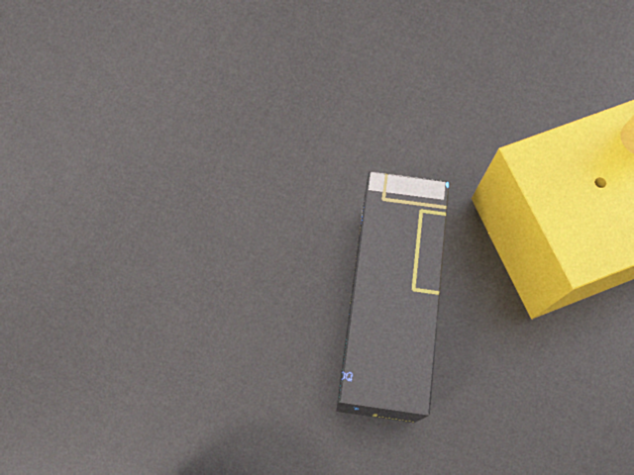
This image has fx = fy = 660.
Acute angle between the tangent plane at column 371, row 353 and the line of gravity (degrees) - 90 deg
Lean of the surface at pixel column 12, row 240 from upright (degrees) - 90 deg
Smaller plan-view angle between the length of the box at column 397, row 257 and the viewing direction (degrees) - 9 deg
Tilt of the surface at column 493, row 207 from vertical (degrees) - 0 deg
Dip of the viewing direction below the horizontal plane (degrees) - 71 deg
